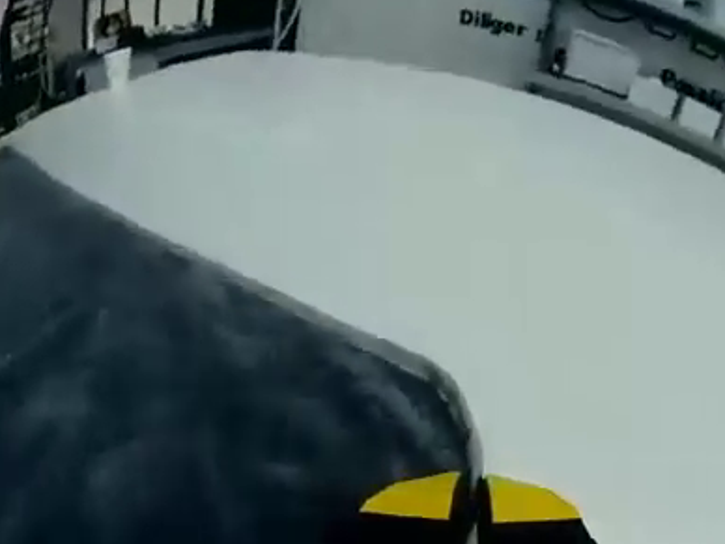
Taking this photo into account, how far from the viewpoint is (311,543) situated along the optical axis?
91 mm

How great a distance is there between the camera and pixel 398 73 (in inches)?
28.81

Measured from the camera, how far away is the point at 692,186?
415 millimetres

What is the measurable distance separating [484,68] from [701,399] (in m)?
2.54

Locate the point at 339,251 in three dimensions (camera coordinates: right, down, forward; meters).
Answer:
(-0.013, -0.011, 0.217)

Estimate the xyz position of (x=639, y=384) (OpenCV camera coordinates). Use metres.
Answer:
(0.127, 0.053, 0.146)

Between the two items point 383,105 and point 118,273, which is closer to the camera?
point 118,273

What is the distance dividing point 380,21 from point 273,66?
2.05 metres

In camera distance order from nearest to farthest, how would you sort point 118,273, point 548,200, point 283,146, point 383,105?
point 118,273 < point 548,200 < point 283,146 < point 383,105

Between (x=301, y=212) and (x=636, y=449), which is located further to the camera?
(x=301, y=212)

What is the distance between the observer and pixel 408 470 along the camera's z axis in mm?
109

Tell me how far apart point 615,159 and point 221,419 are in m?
0.53

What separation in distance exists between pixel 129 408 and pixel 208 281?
0.251ft

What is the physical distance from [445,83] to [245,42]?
7.783ft

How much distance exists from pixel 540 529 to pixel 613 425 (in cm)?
9.0

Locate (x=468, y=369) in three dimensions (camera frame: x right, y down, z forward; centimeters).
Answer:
(4.2, 4.0, 15.4)

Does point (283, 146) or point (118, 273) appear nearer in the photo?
point (118, 273)

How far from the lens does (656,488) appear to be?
0.10 meters

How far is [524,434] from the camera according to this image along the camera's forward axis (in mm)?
129

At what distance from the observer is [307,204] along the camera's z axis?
258 millimetres

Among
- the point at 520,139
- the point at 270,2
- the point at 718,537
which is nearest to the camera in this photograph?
the point at 718,537

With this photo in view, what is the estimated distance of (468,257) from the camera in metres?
0.22

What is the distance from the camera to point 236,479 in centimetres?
10.5
